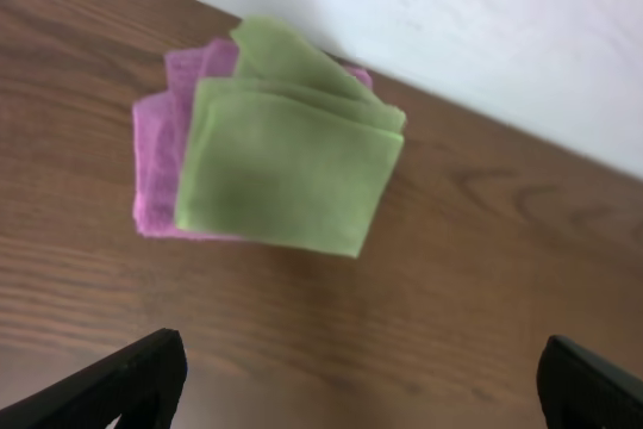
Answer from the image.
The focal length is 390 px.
the lime-green cloth seen at (x=297, y=138) width, estimated ... 15.7 centimetres.
the purple cloth seen at (x=161, y=109) observed depth ... 31.3 centimetres.
